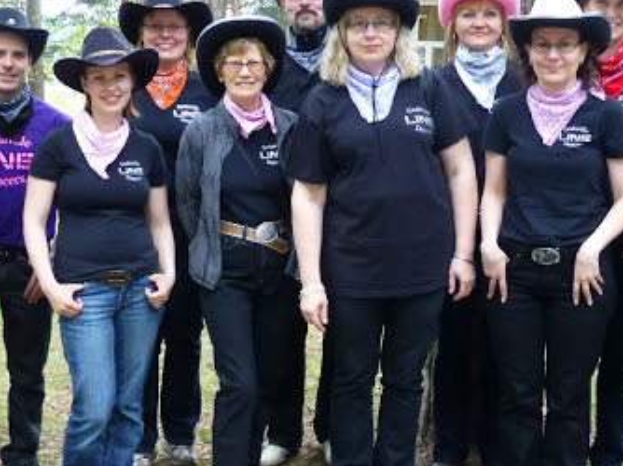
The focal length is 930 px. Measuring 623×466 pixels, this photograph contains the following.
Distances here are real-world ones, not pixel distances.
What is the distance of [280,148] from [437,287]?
92 centimetres

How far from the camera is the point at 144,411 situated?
480 centimetres

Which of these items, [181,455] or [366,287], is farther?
[181,455]

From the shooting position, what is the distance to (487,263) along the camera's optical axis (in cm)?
397

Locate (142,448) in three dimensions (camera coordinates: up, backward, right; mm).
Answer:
(-1117, -4811, -875)

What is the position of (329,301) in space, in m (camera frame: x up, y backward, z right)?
(-0.29, -4.02, 0.08)

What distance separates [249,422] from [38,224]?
4.14 ft

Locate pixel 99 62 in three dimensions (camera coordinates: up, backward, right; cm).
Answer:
(72, -393, -90)

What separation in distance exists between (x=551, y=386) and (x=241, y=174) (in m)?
1.62

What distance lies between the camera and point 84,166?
3.94 meters

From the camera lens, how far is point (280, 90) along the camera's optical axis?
178 inches

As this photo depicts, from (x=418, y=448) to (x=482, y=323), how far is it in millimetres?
981

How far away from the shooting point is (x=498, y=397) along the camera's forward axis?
4322 millimetres

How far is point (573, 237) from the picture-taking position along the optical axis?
3.83m

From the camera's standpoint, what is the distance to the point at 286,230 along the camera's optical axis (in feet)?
13.5

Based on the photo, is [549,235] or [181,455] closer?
[549,235]

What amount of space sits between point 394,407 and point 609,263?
111cm

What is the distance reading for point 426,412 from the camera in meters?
5.18

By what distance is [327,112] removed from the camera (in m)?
3.89

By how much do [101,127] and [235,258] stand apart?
812 mm
